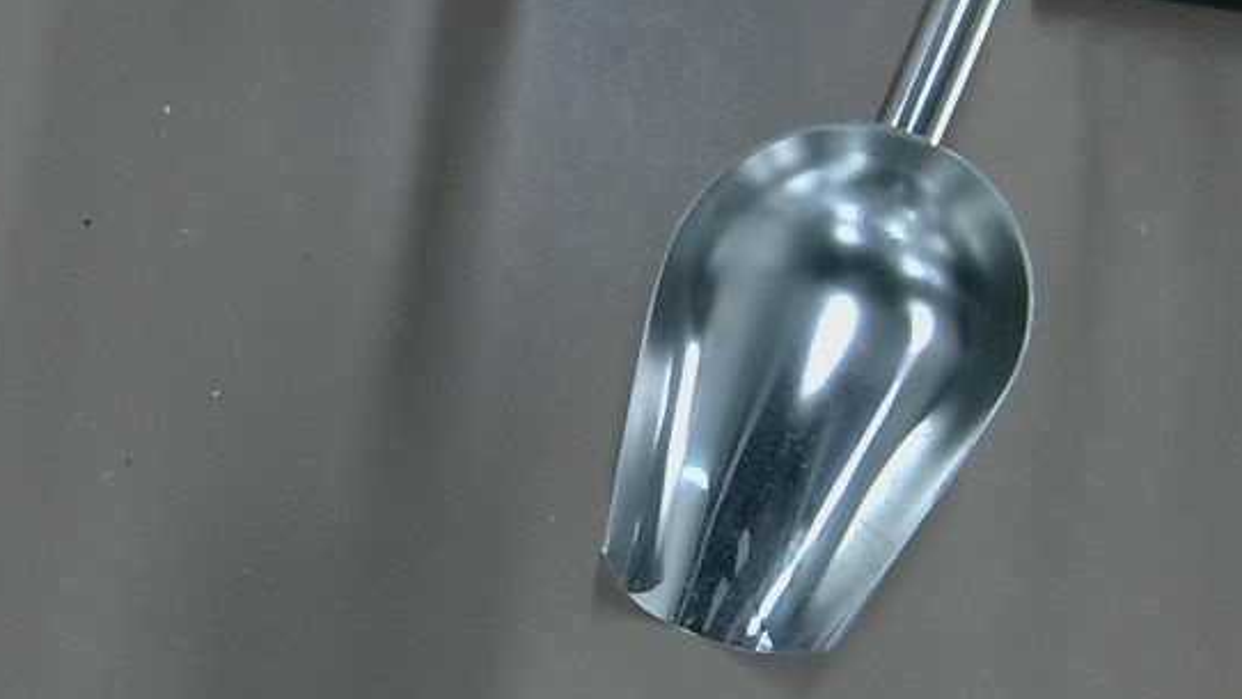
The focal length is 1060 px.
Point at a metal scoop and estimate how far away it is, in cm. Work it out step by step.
Location: (828, 409)
Edge pixels: (696, 199), (1033, 312)
Apparent size = √((1033 - 696)² + (312 - 199)²) = 355 px
Actual size ≈ 9.3 cm
Depth = focal length · actual size / apparent size = 1060 · 9.3 / 355 = 27.8 cm
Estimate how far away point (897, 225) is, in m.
0.285
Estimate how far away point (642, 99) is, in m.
0.331
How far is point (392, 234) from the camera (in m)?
0.329
